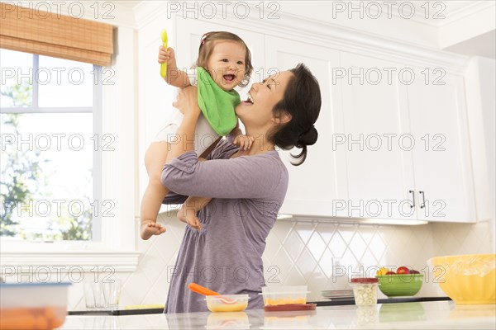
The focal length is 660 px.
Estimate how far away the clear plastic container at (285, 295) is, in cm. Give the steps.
Edge pixels: (262, 295), (308, 292)
Actual size across the line of sight ≈ 10.0 cm
Size in pixels = √((308 - 262)² + (295 - 292)²) = 46 px
Distance = focal length × actual size / size in pixels = 660 × 10.0 / 46 = 143.5 cm
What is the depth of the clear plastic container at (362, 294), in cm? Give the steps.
Edge pixels: (364, 277), (364, 307)
Actual size across the line of sight ≈ 7.1 cm
Size in pixels = 307 - 277 = 30 px
Distance = focal length × actual size / size in pixels = 660 × 7.1 / 30 = 156.2 cm
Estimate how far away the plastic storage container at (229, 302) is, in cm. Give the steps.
Edge pixels: (206, 304), (248, 302)
Actual size across the line of sight ≈ 9.1 cm
Size in pixels = √((248 - 206)² + (304 - 302)²) = 42 px
Distance = focal length × actual size / size in pixels = 660 × 9.1 / 42 = 143.0 cm
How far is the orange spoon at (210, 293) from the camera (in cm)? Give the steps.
Edge pixels: (188, 285), (232, 302)
Actual size across the line of sight ≈ 10.6 cm
Size in pixels = √((232 - 188)² + (302 - 285)²) = 47 px
Distance = focal length × actual size / size in pixels = 660 × 10.6 / 47 = 148.9 cm
